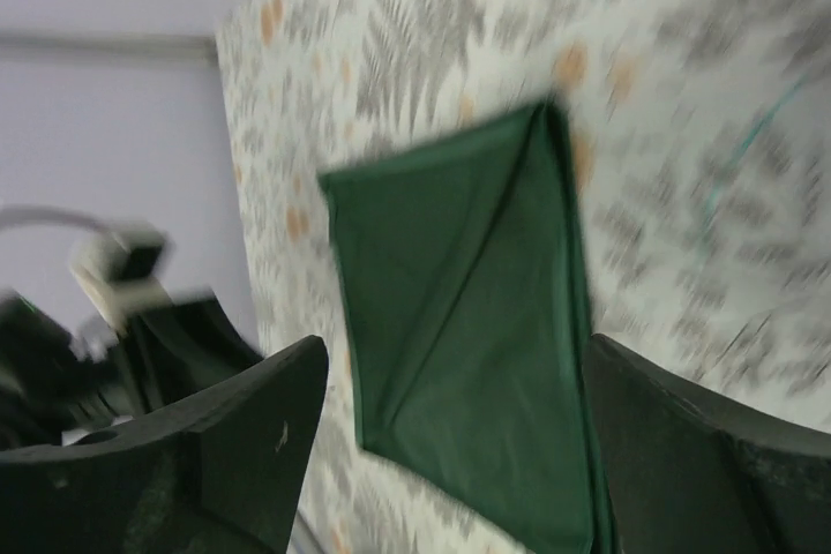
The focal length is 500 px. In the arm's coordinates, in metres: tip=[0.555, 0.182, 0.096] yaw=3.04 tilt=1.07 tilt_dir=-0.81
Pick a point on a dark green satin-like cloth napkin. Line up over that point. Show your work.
Dark green satin-like cloth napkin: at (457, 231)
Spot straight below the gripper: (637, 293)
Offset right in the image: about -0.117 m
Offset up in the image: about 0.010 m
Image right, in the arm's axes = (cos(yaw), sin(yaw)) = (cos(3.04), sin(3.04)) = (-0.995, 0.101)
Image up, in the arm's axes = (-sin(yaw), cos(yaw)) = (-0.101, -0.995)
Move = offset right * image right + offset up * image up = -0.117 * (-0.995, 0.101) + 0.010 * (-0.101, -0.995) = (0.115, -0.022) m
New position = tip + move = (0.555, 0.182) + (0.115, -0.022) = (0.670, 0.160) m
Distance to move = sqrt(0.115^2 + (-0.022)^2) = 0.117 m
Lined up before the move (within 0.02 m)? 0.117 >= 0.02, so no
